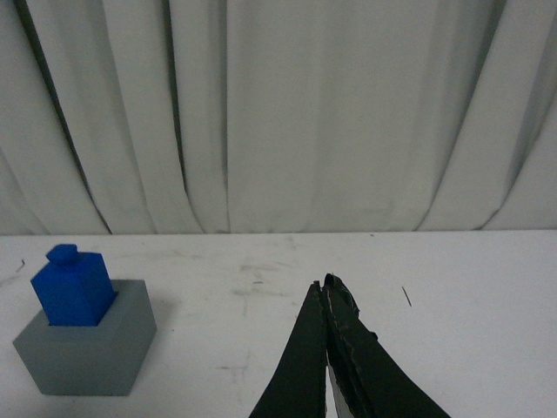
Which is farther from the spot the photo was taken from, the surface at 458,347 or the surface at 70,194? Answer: the surface at 70,194
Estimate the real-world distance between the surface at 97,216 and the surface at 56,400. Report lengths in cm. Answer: 33 cm
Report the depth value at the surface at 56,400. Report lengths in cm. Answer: 35 cm
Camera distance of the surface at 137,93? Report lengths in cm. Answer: 47 cm
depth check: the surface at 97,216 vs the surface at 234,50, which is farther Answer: the surface at 97,216
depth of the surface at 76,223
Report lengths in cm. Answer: 61 cm
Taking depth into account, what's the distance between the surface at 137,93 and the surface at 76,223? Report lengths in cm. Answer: 29 cm
